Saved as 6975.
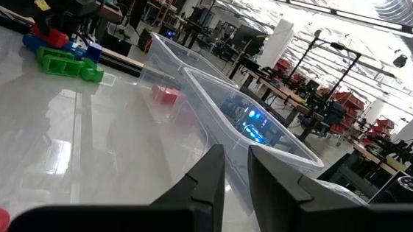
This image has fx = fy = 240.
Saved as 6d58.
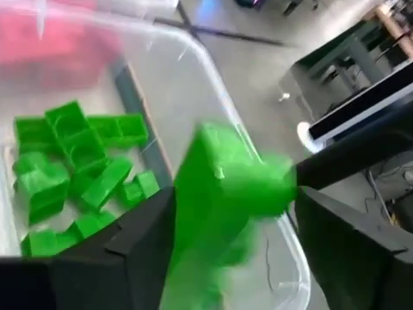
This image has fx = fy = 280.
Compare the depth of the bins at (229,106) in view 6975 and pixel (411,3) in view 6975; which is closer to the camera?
the bins at (229,106) in view 6975
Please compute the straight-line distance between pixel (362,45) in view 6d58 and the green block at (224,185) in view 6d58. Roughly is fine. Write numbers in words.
two hundred ninety-one centimetres
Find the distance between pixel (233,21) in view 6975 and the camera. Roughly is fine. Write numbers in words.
five hundred fifty-five centimetres
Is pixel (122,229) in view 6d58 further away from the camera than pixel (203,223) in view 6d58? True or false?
false
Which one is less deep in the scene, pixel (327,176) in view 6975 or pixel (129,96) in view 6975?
pixel (129,96) in view 6975
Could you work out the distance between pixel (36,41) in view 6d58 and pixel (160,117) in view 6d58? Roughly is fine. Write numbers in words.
sixteen centimetres
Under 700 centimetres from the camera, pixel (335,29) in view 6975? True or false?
true
